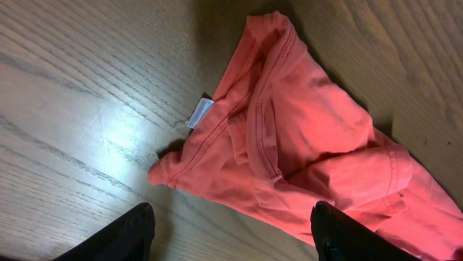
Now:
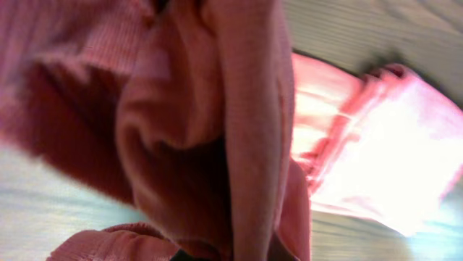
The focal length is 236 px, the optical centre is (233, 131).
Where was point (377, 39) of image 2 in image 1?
[432, 134]
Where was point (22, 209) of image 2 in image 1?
[60, 173]
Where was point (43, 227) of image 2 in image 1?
[70, 198]
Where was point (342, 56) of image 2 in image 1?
[405, 137]
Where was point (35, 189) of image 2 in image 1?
[88, 156]
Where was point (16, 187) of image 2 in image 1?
[68, 147]
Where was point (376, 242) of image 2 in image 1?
out of view
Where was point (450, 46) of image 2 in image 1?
out of view
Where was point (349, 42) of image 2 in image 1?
[415, 128]
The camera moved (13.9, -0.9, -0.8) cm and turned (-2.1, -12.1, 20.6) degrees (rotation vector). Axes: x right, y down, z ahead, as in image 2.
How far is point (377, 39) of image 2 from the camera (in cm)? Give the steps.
In image 1: (432, 134)
Lens distortion: small
With the camera's turn undone = (432, 134) rotated by (2.1, 12.1, -20.6) degrees = (521, 27)
Shift in x = 521 - 377 = 144 px
Pixels from centre = 521 - 233 = 288 px
Depth = (focal length × move right - pixels from centre × move ahead) / shift = (236 × 13.9 - 288 × (-0.8)) / 144 = (3280.4 - (-230.4)) / 144 = 3510.8 / 144 = 24.4 cm
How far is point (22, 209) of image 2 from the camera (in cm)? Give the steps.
In image 1: (60, 173)
Lens distortion: small
With the camera's turn undone = (60, 173) rotated by (2.1, 12.1, -20.6) degrees = (148, 203)
Shift in x = 148 - 22 = 126 px
Pixels from centre = 148 - 233 = -85 px
Depth = (focal length × move right - pixels from centre × move ahead) / shift = (236 × 13.9 - (-85) × (-0.8)) / 126 = (3280.4 - 68) / 126 = 3212.4 / 126 = 25.5 cm
